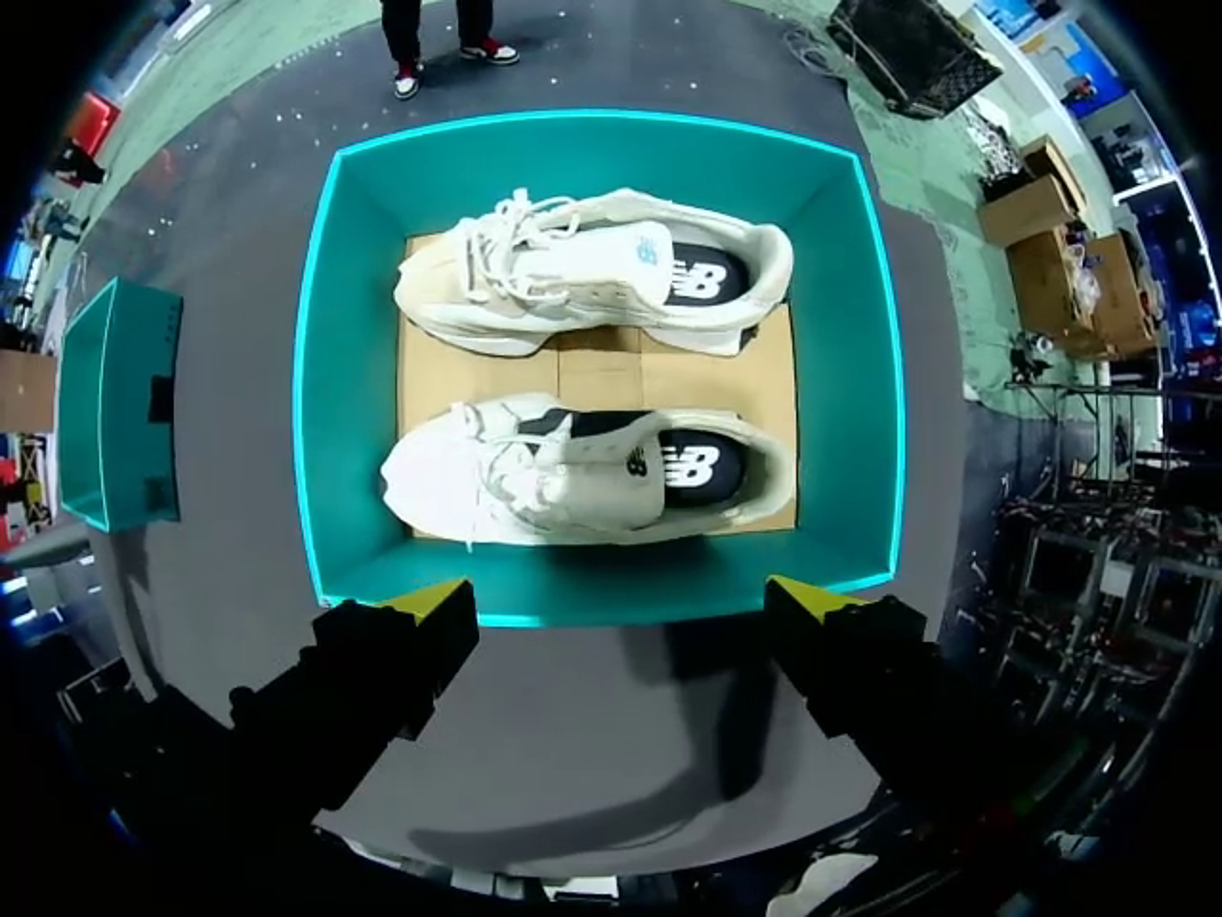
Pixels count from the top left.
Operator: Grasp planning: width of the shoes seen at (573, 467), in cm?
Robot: 8.4 centimeters
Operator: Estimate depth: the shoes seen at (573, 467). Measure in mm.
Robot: 236 millimeters
